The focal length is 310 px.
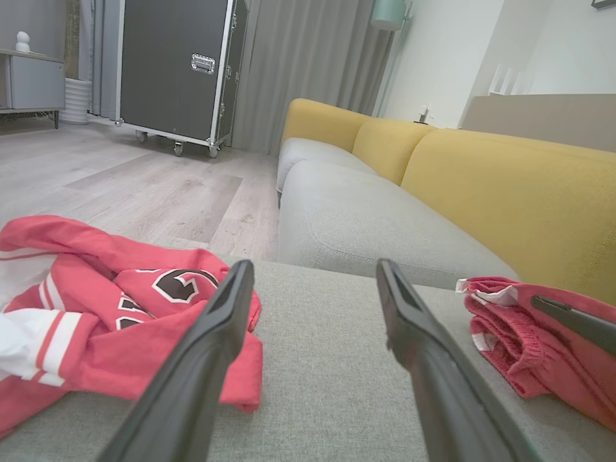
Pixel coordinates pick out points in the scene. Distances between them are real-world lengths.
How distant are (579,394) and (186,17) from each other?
8.881 feet

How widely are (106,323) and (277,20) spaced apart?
370.5 cm

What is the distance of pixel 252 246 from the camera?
1324 millimetres

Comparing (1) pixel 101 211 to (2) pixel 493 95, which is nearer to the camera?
(1) pixel 101 211

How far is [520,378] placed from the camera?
0.270 metres

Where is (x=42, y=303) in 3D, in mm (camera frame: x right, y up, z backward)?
(-194, -53, -224)

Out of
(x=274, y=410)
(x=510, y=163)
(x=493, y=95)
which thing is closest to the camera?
(x=274, y=410)

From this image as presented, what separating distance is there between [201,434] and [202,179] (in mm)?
2134

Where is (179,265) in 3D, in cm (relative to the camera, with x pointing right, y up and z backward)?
(-12.4, -3.4, -30.4)

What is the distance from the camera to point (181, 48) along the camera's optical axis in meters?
2.227

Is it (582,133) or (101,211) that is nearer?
(582,133)

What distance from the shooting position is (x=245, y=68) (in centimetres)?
332.6

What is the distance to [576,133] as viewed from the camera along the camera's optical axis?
1.099 meters

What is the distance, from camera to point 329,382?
240 millimetres

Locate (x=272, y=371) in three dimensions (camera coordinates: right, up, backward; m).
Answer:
(-0.027, -0.109, -0.238)

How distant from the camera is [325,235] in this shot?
2.260ft

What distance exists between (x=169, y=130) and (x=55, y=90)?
2.664ft

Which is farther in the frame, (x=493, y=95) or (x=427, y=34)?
(x=427, y=34)

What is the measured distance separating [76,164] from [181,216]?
32.86 inches

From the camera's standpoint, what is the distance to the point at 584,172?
2.390ft

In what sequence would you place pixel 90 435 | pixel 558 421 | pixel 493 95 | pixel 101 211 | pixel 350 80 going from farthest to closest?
1. pixel 350 80
2. pixel 493 95
3. pixel 101 211
4. pixel 558 421
5. pixel 90 435

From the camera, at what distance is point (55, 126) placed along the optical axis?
7.882ft

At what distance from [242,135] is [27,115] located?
6.085 ft
